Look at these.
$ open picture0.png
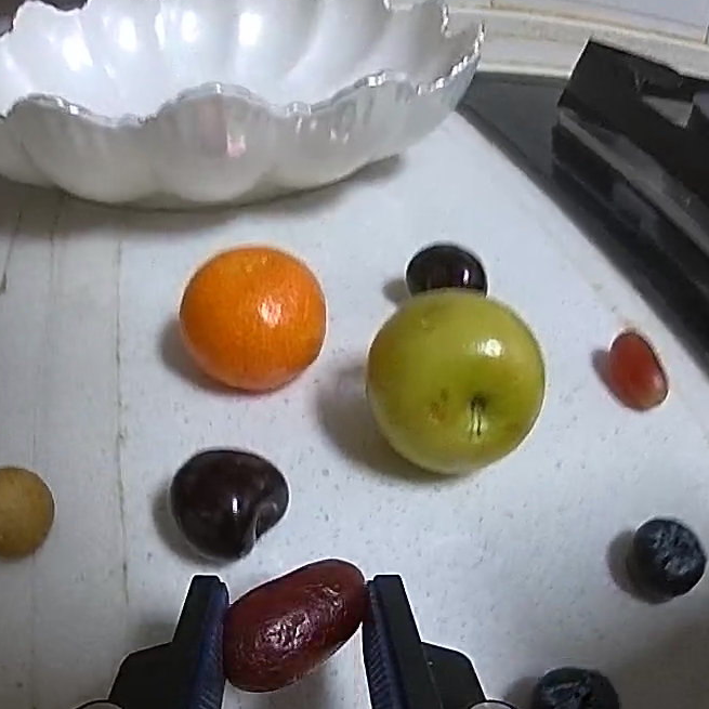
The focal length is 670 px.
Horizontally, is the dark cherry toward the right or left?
left
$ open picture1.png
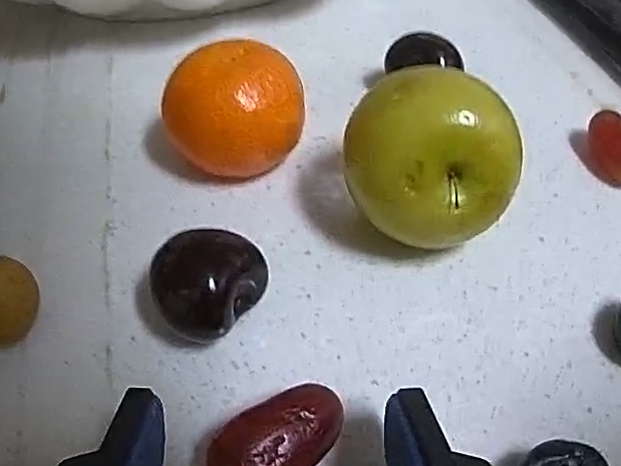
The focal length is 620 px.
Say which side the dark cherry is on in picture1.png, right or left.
left
